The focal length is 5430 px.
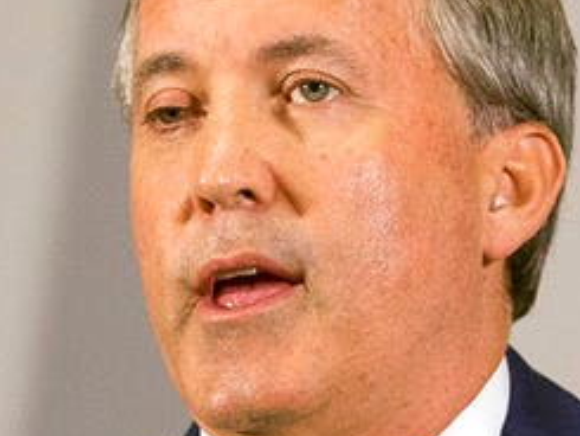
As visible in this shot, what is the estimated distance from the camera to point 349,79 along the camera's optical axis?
4.89 m

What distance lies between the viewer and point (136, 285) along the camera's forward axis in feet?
23.7

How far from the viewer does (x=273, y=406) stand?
475cm

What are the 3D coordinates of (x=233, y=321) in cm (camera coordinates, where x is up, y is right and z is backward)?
(-9, -5, -473)

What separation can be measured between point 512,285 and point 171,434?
6.32 feet

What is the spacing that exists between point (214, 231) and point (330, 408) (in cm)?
21

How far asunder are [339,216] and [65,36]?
2.54 meters

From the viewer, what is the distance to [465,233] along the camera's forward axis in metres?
5.02

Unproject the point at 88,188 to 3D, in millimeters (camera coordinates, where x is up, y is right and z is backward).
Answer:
(39, -268, -7247)

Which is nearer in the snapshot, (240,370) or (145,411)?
(240,370)

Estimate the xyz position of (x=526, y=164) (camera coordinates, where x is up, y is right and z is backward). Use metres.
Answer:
(0.05, 0.23, -5.20)

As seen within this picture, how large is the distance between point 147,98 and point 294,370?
401 mm

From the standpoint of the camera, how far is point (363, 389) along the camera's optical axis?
4.85 meters

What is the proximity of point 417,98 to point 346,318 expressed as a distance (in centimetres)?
29

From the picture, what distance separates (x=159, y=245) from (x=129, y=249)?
2349 mm

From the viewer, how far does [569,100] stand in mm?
5343

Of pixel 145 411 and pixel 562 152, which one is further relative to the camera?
pixel 145 411

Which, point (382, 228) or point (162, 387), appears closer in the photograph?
point (382, 228)

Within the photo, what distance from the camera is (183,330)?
4.82 meters

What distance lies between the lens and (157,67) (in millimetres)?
5013

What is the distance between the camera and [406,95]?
16.3ft
